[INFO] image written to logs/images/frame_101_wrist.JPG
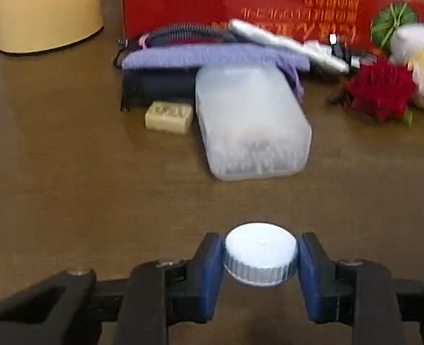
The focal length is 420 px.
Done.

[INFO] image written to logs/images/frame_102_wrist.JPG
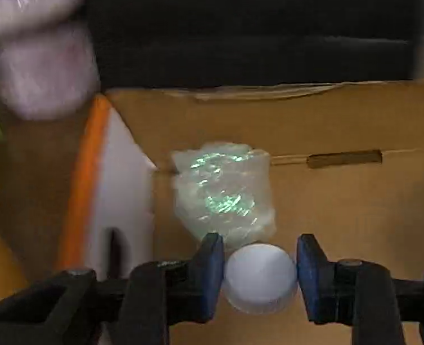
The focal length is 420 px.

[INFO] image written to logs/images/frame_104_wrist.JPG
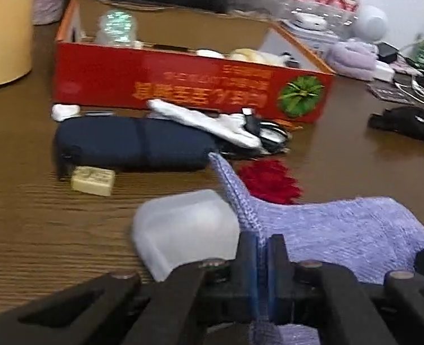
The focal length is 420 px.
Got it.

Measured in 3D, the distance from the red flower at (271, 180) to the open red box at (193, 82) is 17 cm.
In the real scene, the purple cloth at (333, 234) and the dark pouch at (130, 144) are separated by 20 cm, point to point.
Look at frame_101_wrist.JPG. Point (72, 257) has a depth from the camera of 21 cm.
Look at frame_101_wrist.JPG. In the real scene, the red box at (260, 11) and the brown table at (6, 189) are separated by 29 cm, point to point.
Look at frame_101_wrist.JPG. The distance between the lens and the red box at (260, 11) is 39 cm.
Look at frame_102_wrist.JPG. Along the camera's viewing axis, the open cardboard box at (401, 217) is 26 cm out.
